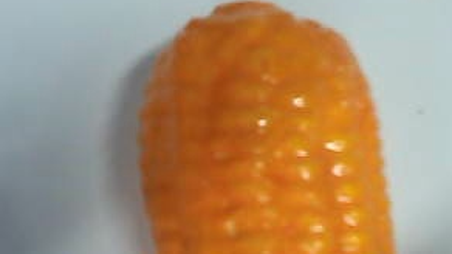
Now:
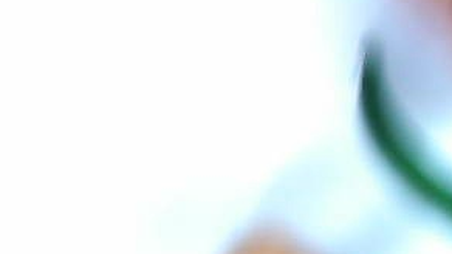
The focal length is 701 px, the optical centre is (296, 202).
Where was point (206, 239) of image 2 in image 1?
out of view
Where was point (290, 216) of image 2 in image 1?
out of view
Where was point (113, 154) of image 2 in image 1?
out of view
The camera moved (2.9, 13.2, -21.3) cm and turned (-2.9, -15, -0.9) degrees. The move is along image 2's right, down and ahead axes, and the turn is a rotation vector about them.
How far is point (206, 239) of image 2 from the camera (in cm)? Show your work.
Match in image 1: out of view, so can't triangulate
Depth ≈ 36.7 cm
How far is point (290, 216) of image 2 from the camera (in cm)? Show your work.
Match in image 1: out of view, so can't triangulate
Depth ≈ 36.2 cm
